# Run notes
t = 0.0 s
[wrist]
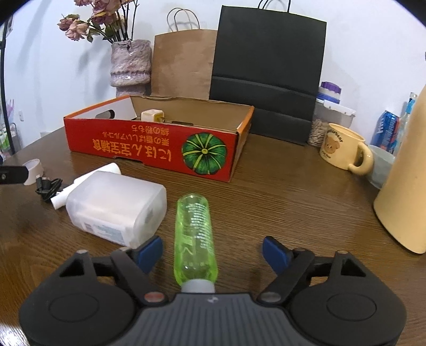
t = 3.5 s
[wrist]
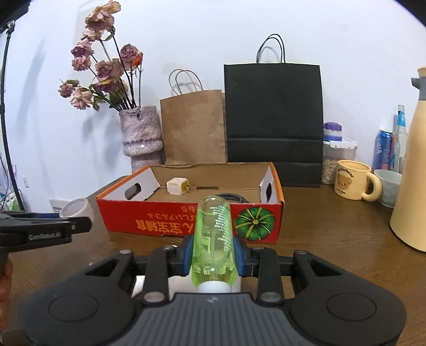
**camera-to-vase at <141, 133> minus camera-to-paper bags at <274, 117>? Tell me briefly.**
Approximately 8.9 cm.

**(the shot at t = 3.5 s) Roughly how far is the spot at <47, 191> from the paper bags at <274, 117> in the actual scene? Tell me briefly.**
Close to 135.6 cm.

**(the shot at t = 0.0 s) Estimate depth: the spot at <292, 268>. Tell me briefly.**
7.3 cm or so.

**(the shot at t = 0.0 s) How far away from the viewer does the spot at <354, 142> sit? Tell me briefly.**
It's about 31.8 cm away.

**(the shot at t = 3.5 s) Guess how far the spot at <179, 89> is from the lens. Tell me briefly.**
Looks like 57.4 cm.

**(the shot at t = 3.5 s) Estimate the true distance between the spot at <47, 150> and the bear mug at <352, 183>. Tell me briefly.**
Around 138.6 cm, point to point.

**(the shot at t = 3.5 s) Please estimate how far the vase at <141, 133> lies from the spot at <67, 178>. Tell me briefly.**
67.0 cm

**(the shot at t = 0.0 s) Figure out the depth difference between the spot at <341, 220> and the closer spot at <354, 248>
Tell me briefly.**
Looks like 4.0 cm.

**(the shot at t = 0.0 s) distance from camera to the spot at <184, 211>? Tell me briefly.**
15.8 cm.

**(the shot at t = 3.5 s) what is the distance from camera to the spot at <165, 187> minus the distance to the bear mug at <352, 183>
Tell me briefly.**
It's 15.7 cm deeper.

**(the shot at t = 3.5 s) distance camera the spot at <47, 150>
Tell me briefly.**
Somewhere near 82.3 cm.

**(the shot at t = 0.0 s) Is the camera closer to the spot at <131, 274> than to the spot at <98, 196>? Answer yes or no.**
yes

